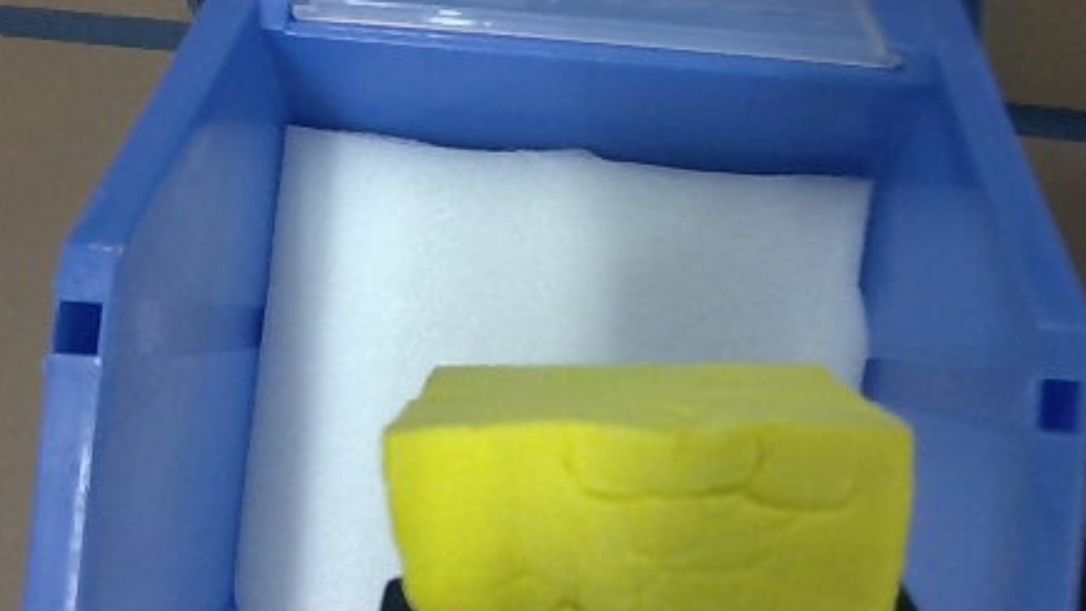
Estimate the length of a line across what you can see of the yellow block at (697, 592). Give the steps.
Actual size ≈ 5.8 cm
Edges: (405, 592), (900, 592)
Size in pixels = 900 - 405 = 495 px
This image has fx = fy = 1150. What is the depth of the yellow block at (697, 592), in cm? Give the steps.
Distance = focal length · actual size / size in pixels = 1150 · 5.8 / 495 = 13.5 cm
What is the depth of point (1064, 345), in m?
0.226
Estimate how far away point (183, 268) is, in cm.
26.0
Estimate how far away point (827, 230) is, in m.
0.329
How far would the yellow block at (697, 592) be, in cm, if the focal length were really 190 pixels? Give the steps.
Distance = focal length · actual size / size in pixels = 190 · 5.8 / 495 = 2.2 cm
